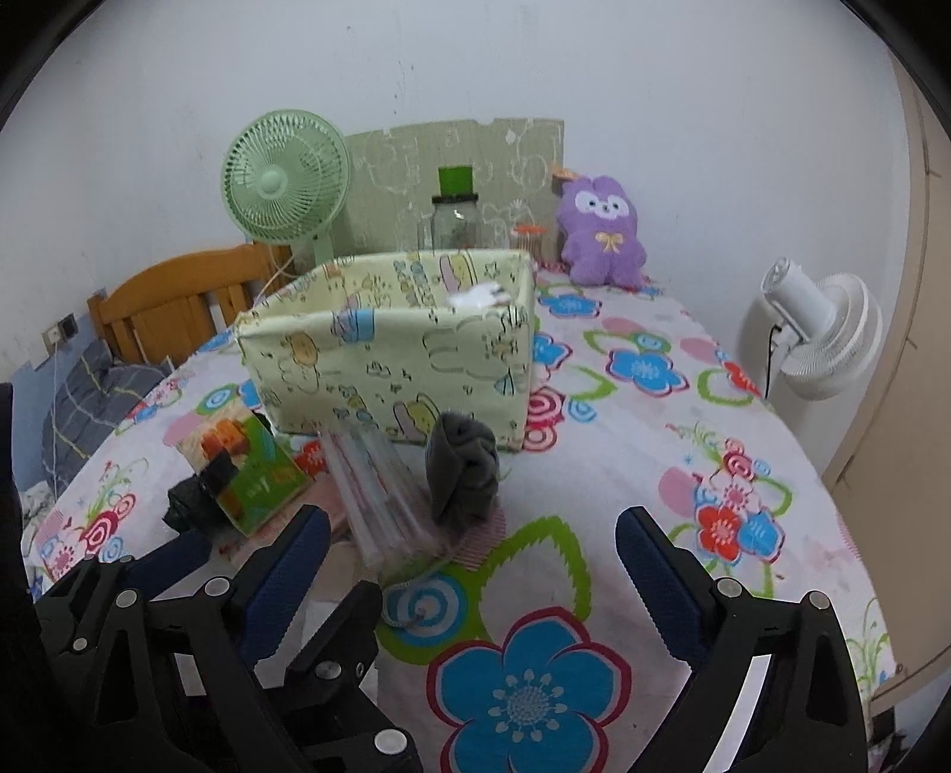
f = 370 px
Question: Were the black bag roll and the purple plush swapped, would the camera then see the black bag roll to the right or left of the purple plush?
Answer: Right

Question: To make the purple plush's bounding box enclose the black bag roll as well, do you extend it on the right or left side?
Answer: Left

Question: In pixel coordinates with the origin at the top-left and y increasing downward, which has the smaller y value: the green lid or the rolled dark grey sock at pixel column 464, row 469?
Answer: The green lid

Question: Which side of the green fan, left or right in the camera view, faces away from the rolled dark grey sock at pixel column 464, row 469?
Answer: Left

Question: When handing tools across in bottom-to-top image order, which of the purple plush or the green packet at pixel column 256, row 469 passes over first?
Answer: The green packet

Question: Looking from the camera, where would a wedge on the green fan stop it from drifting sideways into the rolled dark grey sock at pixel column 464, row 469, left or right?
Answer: Right

